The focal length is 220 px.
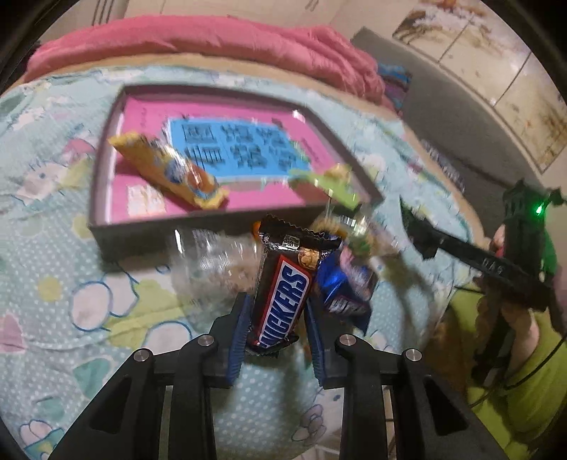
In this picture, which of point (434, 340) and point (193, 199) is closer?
point (193, 199)

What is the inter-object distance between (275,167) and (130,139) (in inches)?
6.06

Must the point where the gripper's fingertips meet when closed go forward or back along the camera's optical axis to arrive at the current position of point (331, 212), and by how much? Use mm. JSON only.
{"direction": "forward", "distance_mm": 54}

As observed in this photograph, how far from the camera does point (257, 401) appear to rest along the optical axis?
11.6 centimetres

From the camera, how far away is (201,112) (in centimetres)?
23.8

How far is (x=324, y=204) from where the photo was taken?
0.183m

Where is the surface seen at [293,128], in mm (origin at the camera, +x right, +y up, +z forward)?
(23, 180, 311)

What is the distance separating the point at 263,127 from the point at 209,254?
0.739 feet

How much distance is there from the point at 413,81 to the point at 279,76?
1437 millimetres

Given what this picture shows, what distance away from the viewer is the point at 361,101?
83.0cm

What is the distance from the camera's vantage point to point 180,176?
0.143 meters

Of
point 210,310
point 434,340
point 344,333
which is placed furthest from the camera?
point 434,340

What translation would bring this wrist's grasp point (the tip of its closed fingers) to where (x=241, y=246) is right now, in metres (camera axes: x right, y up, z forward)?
(-0.024, 0.032, 0.006)

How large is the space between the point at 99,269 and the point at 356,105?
2.895ft

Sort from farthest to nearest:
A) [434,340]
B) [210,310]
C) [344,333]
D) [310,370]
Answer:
[434,340]
[310,370]
[210,310]
[344,333]

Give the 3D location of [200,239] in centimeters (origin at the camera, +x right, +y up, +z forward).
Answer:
(-4.7, 0.2, 12.5)

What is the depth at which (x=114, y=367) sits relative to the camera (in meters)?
0.084

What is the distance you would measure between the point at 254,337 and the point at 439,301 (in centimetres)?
30.6

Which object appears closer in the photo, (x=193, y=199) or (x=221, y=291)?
(x=221, y=291)

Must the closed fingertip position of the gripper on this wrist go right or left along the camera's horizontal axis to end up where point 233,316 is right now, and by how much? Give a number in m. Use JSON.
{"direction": "left", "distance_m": 0.021}

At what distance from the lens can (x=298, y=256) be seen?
0.102 m

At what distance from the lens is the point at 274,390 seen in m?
0.125

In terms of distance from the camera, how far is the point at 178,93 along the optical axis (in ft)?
0.730

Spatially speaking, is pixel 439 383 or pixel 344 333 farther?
pixel 344 333

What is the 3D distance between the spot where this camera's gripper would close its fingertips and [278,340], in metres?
0.027

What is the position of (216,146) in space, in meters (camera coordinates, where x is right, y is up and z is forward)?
(-0.068, 0.104, 0.213)

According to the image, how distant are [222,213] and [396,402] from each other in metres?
0.134
